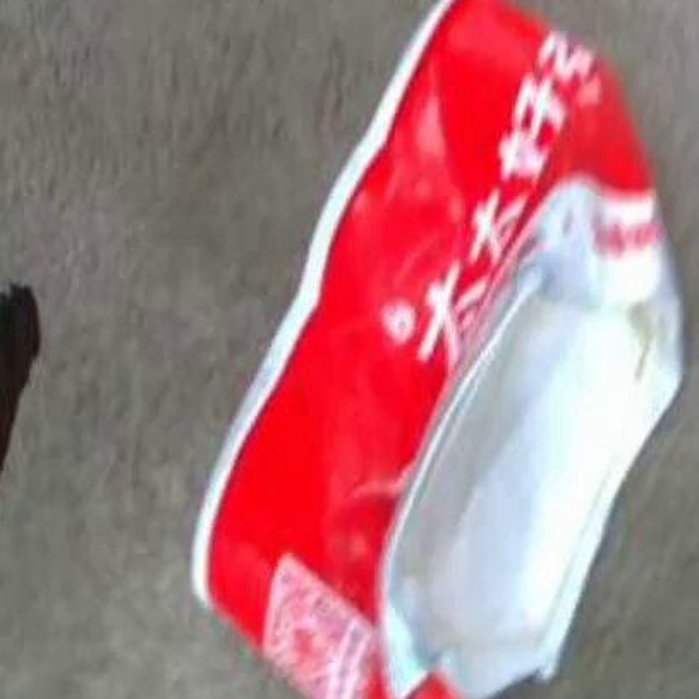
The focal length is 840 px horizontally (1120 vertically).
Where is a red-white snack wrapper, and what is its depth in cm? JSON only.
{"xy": [464, 385], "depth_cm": 17.9}
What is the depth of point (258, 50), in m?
0.294
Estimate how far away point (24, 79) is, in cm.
33.5
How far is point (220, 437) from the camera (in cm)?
28.1
